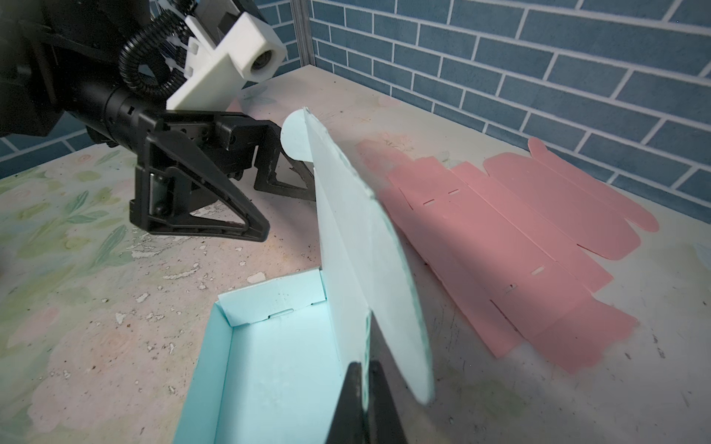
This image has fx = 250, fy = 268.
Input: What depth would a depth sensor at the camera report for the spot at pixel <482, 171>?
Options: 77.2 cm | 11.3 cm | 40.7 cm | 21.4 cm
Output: 40.7 cm
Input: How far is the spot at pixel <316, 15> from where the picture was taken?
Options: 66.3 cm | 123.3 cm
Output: 66.3 cm
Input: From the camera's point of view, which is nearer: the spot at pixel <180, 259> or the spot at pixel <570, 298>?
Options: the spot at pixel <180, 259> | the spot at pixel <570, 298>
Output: the spot at pixel <570, 298>
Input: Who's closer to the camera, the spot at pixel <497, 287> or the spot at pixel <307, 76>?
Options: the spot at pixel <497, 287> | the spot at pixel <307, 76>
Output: the spot at pixel <497, 287>
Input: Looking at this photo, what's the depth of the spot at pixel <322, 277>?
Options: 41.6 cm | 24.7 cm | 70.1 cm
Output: 24.7 cm
